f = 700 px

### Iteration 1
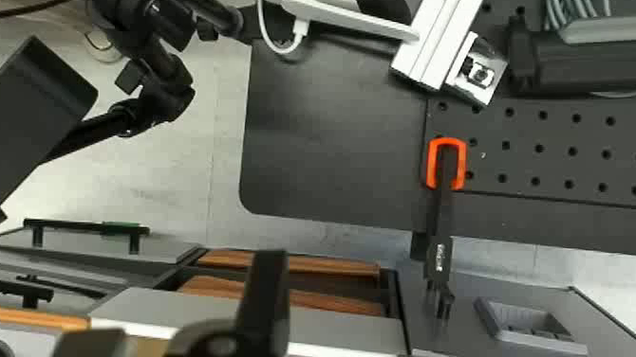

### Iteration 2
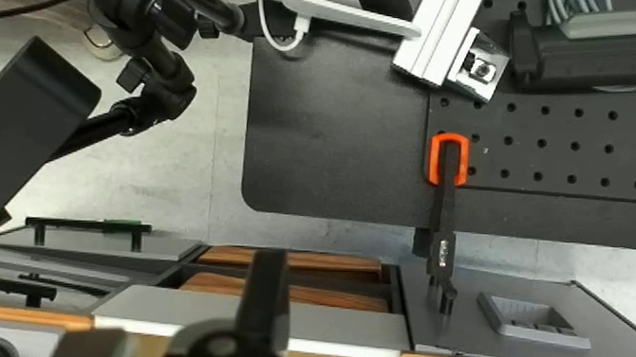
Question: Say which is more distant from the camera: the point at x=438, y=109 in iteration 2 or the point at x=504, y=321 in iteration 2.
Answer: the point at x=504, y=321 in iteration 2

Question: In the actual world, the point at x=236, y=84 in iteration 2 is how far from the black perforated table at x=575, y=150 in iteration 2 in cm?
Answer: 103.7cm

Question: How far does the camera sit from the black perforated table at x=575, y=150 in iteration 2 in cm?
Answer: 57.9cm

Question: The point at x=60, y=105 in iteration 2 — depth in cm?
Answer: 29.0cm

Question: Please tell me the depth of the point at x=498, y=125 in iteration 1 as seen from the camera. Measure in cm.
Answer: 58.2cm

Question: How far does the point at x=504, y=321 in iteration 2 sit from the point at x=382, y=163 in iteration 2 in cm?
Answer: 38.5cm

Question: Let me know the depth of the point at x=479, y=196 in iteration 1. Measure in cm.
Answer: 59.7cm

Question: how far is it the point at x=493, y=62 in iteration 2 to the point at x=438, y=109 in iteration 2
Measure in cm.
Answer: 6.0cm

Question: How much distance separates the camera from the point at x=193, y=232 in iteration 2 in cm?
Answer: 154.9cm

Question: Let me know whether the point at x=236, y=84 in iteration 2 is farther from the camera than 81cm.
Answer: yes

